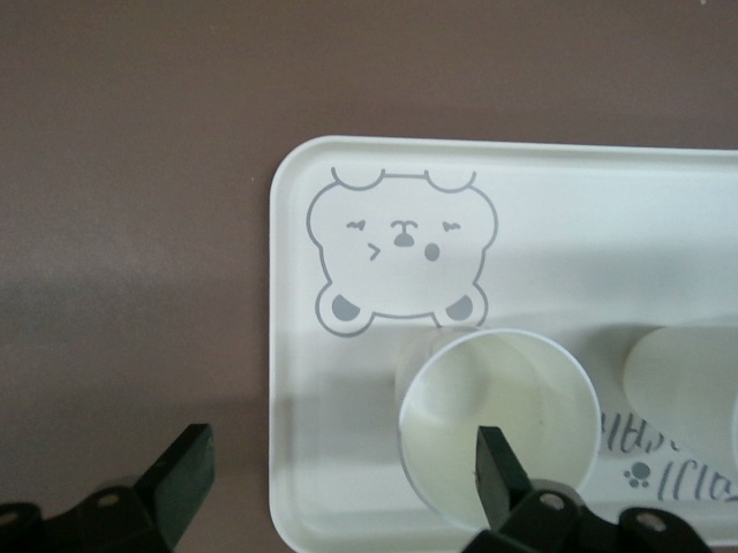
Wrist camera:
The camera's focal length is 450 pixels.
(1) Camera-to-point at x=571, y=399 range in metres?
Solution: 0.194
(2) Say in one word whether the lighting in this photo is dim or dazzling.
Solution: Dim
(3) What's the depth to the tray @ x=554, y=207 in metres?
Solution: 0.247
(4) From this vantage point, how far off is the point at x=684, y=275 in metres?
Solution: 0.254
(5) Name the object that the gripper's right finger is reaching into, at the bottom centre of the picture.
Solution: A white cup
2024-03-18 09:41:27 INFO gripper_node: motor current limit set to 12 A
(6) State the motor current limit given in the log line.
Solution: The motor current limit is 12 A.
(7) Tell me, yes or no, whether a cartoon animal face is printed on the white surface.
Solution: Yes, a cartoon animal face is printed on it in grey.
